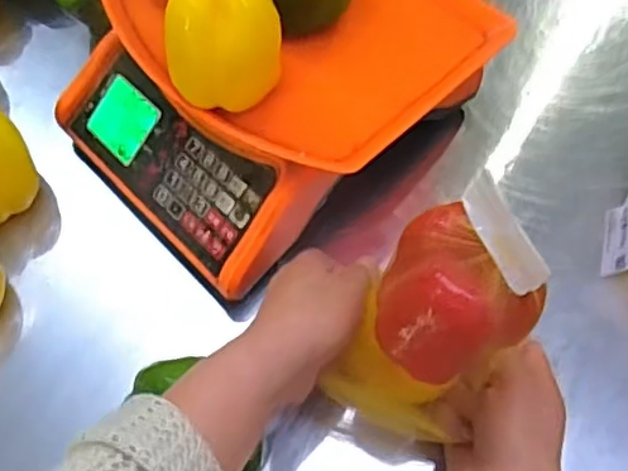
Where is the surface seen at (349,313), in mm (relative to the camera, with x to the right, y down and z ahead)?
(21, 47, 442)

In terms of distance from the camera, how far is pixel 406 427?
1.640 feet

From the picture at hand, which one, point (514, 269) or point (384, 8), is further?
point (384, 8)

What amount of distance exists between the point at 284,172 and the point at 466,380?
0.612 ft

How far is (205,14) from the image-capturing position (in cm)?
45.1

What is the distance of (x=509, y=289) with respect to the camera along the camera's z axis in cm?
37.4

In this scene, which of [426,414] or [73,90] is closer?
[426,414]

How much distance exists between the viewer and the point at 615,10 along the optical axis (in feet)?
2.504

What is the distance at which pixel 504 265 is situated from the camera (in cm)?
37.3

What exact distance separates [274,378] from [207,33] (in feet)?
0.719

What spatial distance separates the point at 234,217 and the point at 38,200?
195mm

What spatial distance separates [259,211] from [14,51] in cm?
39.7

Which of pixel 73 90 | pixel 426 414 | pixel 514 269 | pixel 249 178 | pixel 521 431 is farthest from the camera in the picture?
pixel 73 90

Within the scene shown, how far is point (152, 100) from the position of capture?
58.0 centimetres

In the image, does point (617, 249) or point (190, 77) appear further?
point (617, 249)

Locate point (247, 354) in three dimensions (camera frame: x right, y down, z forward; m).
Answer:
(-0.036, 0.064, 0.390)

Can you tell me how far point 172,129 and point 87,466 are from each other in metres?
0.315

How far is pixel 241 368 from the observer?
1.256 ft

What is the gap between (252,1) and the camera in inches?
17.81

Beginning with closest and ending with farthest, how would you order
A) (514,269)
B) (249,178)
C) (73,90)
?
(514,269), (249,178), (73,90)

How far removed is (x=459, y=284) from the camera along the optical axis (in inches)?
14.67

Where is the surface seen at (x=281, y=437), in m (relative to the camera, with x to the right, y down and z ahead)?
(-0.024, 0.145, 0.525)

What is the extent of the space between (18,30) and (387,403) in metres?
0.539
